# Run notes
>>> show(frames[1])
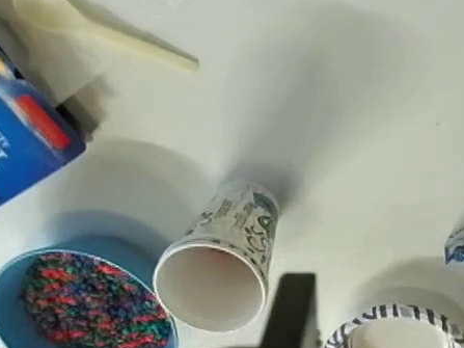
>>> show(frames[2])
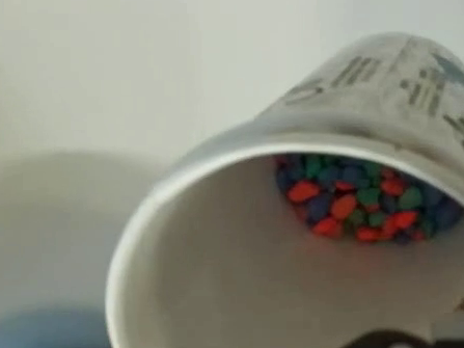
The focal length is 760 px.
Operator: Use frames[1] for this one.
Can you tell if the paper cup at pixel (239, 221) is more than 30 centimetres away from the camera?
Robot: yes
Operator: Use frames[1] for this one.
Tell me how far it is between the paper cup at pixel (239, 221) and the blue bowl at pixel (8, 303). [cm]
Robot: 26.7 centimetres
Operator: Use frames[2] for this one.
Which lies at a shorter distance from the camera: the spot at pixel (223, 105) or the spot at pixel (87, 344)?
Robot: the spot at pixel (223, 105)
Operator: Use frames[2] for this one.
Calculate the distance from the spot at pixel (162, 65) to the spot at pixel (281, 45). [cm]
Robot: 5.3 centimetres
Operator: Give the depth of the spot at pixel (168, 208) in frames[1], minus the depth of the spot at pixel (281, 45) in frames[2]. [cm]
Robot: 40.0 centimetres
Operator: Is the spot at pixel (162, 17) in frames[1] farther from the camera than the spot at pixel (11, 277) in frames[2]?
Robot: yes
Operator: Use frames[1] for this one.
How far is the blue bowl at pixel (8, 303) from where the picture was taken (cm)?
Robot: 75.9 centimetres
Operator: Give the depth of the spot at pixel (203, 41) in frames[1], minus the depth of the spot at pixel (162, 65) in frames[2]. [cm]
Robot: 29.6 centimetres
